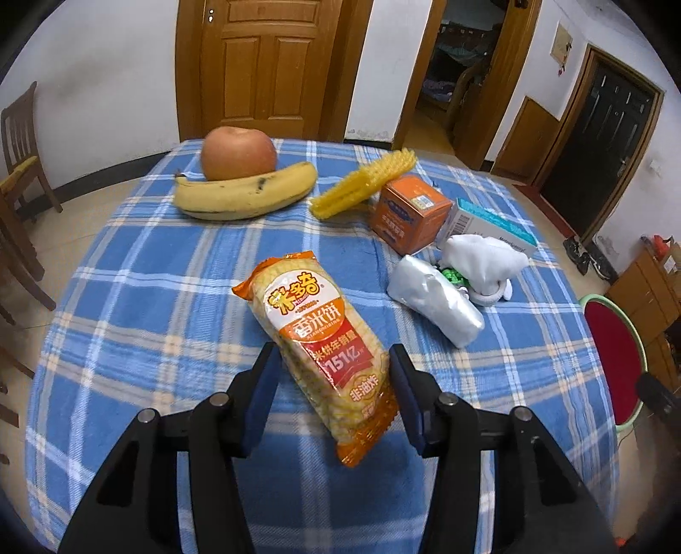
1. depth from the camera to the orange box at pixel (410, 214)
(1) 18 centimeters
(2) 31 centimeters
1
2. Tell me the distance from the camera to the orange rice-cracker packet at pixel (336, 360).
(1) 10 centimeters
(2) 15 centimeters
1
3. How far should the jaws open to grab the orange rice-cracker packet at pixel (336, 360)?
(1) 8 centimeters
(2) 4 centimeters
2
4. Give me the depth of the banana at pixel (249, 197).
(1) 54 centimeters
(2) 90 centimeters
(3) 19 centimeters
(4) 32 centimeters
3
